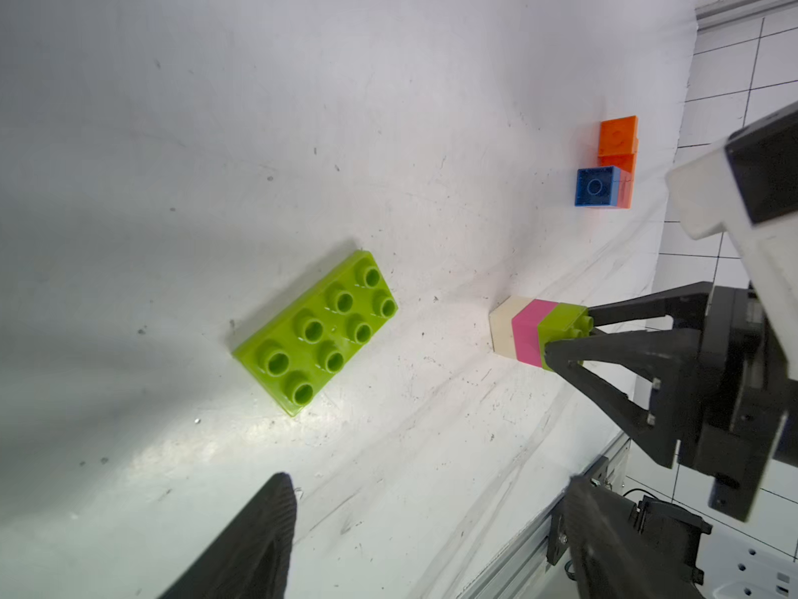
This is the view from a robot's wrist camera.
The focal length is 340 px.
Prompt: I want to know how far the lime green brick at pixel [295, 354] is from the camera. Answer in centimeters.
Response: 12.7

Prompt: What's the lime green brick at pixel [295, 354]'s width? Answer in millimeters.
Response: 32

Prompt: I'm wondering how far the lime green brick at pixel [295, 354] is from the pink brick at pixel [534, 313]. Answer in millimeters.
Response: 157

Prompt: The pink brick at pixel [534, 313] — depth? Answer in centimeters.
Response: 22.7

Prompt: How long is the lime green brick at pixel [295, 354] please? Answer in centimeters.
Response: 6.1

